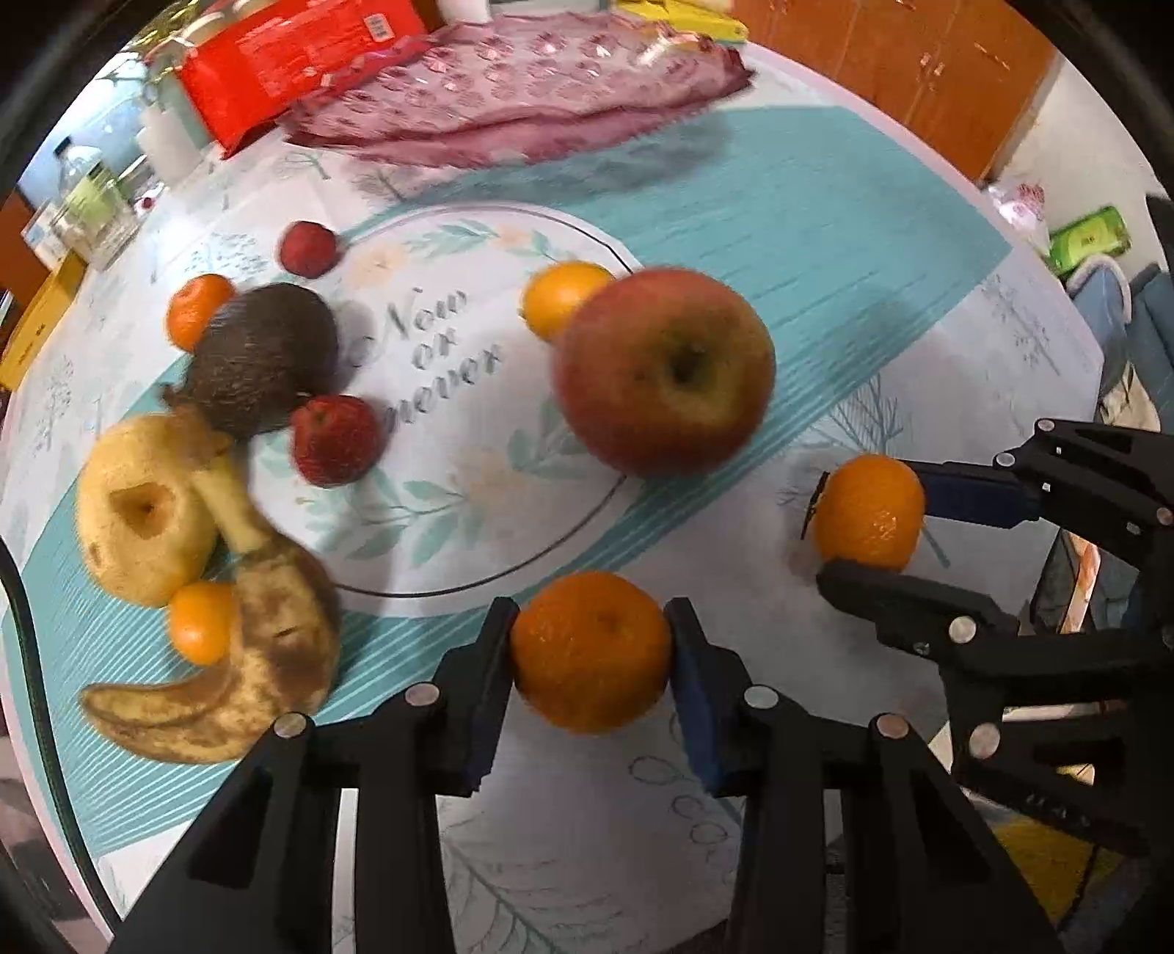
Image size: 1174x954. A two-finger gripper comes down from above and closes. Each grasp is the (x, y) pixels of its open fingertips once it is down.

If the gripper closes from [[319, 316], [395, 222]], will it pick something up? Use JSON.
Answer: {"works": false, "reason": "misses"}

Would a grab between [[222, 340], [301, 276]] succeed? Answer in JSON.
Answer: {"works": false, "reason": "finger_hits_object"}

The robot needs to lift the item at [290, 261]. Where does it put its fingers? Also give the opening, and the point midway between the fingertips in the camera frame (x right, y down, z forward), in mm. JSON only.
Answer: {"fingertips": [[273, 293], [358, 233]], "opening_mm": 54, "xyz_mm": [-138, -122, 179]}

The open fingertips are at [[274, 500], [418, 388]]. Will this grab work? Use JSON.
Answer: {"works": true}

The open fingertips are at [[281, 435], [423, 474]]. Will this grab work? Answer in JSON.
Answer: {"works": true}

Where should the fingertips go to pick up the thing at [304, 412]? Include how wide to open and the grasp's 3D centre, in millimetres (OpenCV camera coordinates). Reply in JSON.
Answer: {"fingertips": [[300, 512], [395, 391]], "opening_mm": 57, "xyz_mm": [-86, -17, 148]}

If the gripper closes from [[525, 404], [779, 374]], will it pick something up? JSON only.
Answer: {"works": true}

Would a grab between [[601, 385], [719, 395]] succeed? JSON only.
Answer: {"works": false, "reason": "too_narrow"}

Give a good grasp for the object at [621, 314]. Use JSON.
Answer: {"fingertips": [[525, 352], [789, 438]]}

